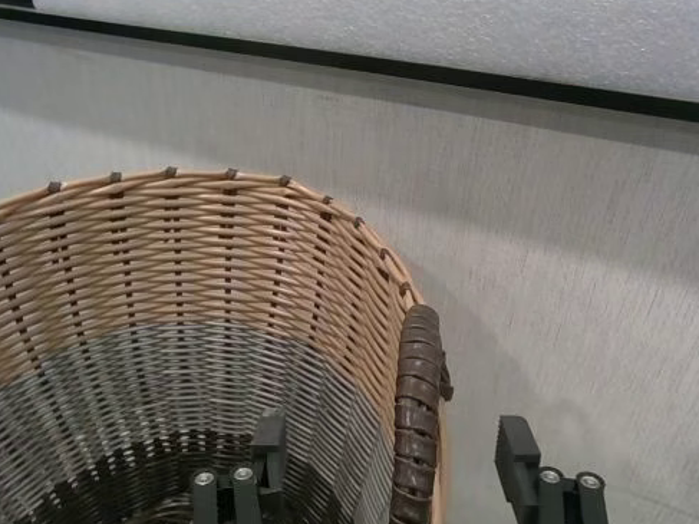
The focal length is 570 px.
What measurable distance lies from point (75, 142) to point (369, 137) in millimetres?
394

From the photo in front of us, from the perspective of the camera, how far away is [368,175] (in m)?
0.49

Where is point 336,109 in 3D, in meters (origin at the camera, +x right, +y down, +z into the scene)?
(-0.011, -0.127, 0.480)

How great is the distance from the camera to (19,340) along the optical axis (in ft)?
1.25

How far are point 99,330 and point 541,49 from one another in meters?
0.37

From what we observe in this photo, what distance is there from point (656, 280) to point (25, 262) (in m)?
0.44

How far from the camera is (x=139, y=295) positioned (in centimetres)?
43.0

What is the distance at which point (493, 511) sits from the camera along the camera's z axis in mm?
622

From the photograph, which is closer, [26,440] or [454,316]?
[26,440]

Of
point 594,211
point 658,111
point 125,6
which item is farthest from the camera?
point 125,6

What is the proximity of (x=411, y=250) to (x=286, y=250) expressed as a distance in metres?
0.13

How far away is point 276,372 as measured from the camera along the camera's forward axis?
46.8cm

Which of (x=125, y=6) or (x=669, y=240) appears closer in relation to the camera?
(x=669, y=240)

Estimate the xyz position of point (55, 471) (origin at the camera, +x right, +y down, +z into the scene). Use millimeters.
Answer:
(-227, 162, 430)

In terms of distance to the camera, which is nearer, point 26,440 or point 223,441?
point 26,440

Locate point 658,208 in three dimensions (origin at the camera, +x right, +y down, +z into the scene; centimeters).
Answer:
(21.5, -3.7, 39.1)

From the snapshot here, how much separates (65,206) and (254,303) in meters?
0.15

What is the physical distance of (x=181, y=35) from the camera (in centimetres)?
49.1

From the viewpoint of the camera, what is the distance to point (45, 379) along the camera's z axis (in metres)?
0.41

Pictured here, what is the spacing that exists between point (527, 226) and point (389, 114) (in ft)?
0.46

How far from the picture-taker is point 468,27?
37.4 centimetres

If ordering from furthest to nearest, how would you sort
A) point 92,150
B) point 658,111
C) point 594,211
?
point 92,150, point 594,211, point 658,111

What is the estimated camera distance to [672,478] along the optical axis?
48.8cm
